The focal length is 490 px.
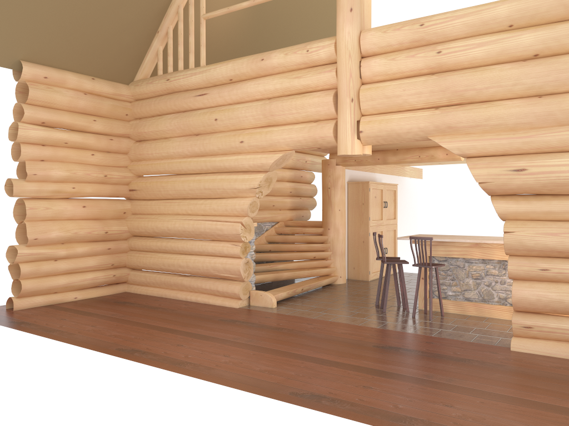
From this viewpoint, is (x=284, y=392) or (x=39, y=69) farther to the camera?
(x=39, y=69)

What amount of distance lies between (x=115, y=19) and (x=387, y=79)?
5.35 m

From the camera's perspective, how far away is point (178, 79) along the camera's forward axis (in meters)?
9.61

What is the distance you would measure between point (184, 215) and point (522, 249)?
6085 mm

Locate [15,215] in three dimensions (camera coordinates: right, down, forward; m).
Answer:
(-4.92, 0.05, 9.00)

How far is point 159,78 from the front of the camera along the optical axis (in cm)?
995

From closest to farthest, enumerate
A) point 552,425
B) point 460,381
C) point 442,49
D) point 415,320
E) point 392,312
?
point 552,425, point 460,381, point 442,49, point 415,320, point 392,312

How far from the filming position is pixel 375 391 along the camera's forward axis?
4.81 metres

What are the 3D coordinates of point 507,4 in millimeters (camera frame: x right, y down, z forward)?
(2832, -2655, 6271)

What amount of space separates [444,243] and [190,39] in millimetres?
6126

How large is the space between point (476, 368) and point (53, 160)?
25.8ft

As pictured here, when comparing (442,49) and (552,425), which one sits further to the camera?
(442,49)

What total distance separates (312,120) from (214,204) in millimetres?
2517

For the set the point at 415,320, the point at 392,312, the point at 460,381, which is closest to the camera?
the point at 460,381

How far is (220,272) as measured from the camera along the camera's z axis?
899 cm

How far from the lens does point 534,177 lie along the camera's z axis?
237 inches

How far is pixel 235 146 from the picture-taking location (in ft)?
28.8

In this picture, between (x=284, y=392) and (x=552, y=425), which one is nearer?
(x=552, y=425)

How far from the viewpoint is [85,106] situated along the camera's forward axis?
31.3ft

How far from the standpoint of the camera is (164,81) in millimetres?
9822

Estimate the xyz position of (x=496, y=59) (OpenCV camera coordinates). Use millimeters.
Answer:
(2772, -2009, 6444)

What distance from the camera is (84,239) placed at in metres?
9.65

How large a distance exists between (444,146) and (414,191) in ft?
31.7
